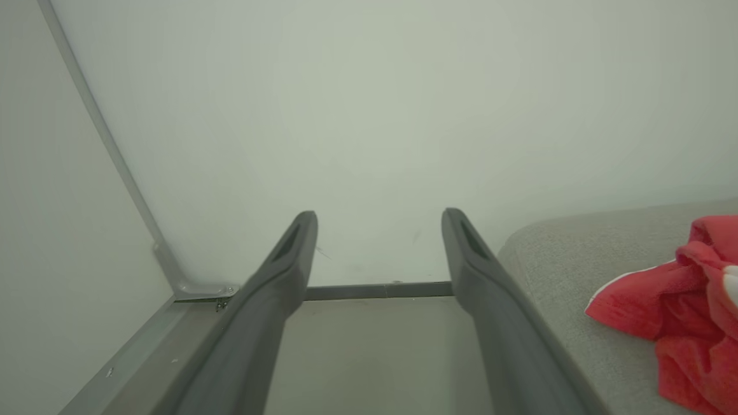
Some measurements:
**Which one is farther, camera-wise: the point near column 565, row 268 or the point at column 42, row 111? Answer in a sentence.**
The point at column 42, row 111, it's more distant.

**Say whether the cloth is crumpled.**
Yes, it's crumpled.

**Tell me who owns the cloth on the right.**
The photo can't show who owns the cloth.

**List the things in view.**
Two gripper fingers, crumpled red cloth, grey textured surface, pale panels, metal frame

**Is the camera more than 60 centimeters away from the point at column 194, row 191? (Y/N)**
Y

